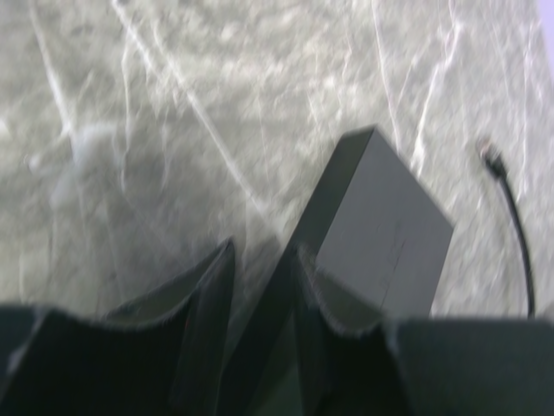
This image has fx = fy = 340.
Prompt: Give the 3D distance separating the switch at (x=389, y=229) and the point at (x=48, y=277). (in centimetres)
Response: Approximately 15.6 cm

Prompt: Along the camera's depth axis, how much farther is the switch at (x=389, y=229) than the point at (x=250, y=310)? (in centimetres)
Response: Approximately 2.4 cm

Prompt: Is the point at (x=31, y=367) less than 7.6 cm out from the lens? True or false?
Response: True

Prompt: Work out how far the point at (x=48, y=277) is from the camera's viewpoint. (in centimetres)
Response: Approximately 11.4 cm

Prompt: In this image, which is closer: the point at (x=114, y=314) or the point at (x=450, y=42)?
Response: The point at (x=114, y=314)

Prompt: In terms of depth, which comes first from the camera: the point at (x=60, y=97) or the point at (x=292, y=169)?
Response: The point at (x=60, y=97)

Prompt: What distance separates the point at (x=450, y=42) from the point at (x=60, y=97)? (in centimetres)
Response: Approximately 30.4 cm

